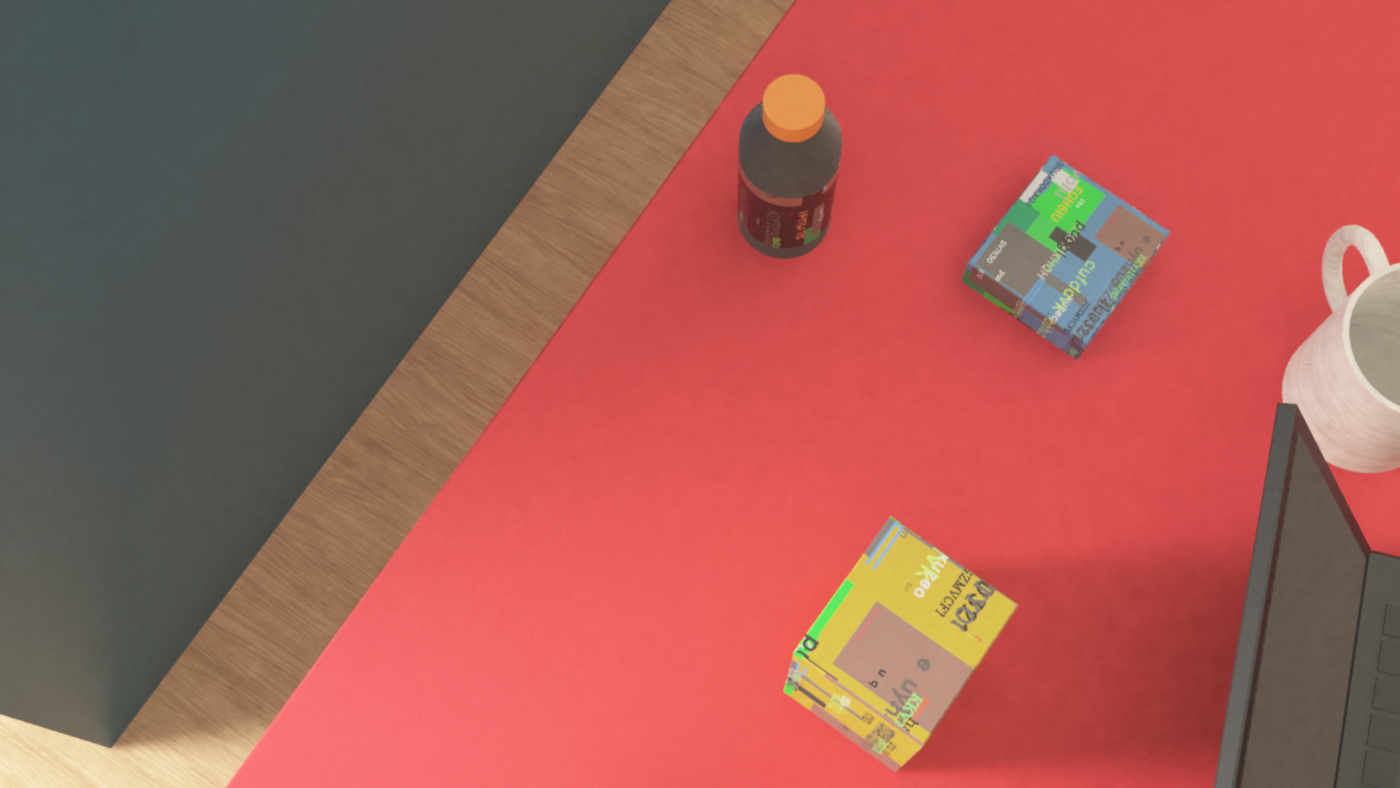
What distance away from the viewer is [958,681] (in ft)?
2.366

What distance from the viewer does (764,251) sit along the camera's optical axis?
0.913 meters

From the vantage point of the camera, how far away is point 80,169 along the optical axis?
1045 millimetres

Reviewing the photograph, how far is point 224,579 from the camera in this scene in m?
1.625

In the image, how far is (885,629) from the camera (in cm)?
72.8

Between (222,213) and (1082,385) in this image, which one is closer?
(1082,385)

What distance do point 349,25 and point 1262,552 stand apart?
827 millimetres

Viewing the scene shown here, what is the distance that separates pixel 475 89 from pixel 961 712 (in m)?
0.875

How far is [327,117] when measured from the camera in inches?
50.99

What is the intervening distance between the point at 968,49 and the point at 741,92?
134mm

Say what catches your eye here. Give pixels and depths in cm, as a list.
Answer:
- bottle (788, 169): 82.1 cm

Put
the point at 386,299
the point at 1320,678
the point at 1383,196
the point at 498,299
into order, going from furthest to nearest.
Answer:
the point at 498,299
the point at 386,299
the point at 1383,196
the point at 1320,678

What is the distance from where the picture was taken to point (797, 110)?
2.616 ft

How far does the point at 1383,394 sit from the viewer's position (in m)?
0.884

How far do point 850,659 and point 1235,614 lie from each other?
0.805 ft

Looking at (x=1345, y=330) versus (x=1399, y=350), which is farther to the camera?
(x=1399, y=350)

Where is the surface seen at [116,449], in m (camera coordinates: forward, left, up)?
(1.287, 0.453, -0.043)

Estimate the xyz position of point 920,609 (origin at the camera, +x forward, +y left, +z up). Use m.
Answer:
(0.731, -0.097, -0.095)
